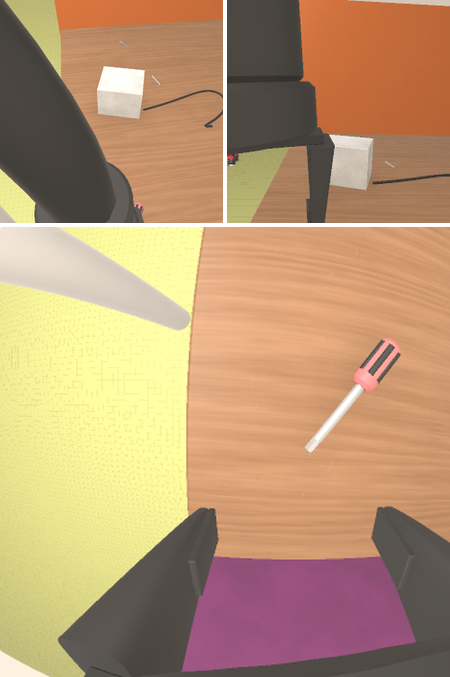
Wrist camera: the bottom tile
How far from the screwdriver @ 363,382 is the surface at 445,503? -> That's roughly 16.3 centimetres.
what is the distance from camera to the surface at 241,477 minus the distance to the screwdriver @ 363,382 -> Estimated 4.8 centimetres.
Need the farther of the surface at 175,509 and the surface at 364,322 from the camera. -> The surface at 175,509, by depth.
